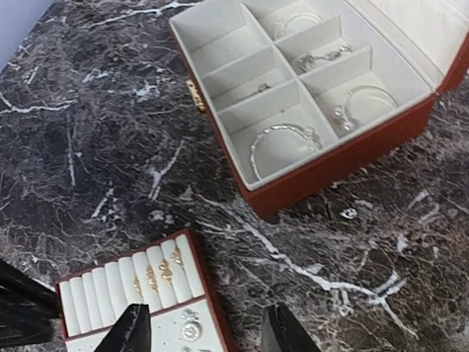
Moving the gripper 6 inches ahead, are its fingertips left short of the box located at (362, 62)?
(a) Yes (b) No
Answer: (a)
which way do i move the gripper sideways to get away from the box located at (362, 62)?
(a) right (b) left
Answer: (b)
For the gripper to move toward the box located at (362, 62), is the correct image-space direction up or down?
(a) down (b) up
Answer: (b)
